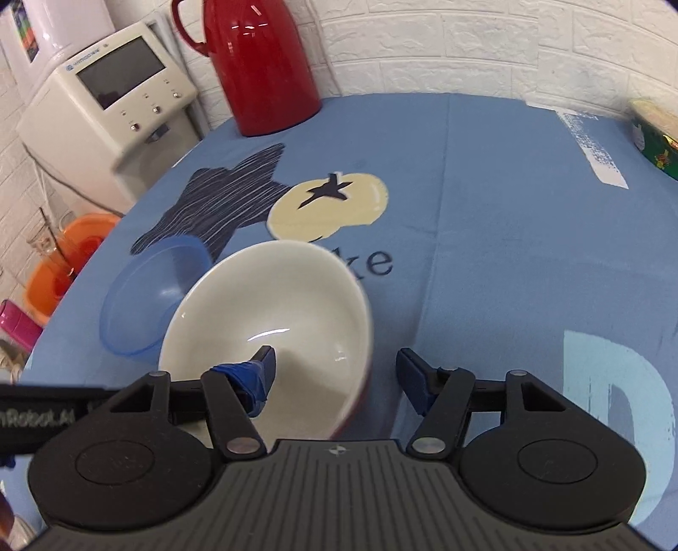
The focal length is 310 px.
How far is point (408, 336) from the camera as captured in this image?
17.6cm

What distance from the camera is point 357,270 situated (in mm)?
215

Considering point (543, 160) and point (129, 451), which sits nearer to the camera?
point (129, 451)

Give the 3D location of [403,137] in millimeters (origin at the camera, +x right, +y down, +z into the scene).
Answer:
(70, -153, 321)

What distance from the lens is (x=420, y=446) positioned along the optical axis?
5.5 centimetres

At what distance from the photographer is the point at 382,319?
18.7 centimetres

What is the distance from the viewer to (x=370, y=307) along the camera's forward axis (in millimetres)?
195

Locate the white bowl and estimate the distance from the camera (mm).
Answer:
[271, 305], 150 mm

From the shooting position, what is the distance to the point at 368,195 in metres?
0.266

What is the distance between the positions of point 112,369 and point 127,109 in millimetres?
427

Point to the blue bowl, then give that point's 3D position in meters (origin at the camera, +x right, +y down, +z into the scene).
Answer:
(143, 296), at (-0.158, 0.017, 0.219)

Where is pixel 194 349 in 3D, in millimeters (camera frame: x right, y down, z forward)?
(-70, 35, 137)

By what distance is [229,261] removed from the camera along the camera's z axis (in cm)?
14.5

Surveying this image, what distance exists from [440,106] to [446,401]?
40.4 centimetres

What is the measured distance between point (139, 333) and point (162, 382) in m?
0.164

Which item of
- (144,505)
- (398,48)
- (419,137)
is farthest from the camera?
(398,48)

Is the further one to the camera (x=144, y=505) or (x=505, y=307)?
(x=505, y=307)

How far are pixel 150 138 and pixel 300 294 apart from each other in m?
0.521

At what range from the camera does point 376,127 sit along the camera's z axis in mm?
351
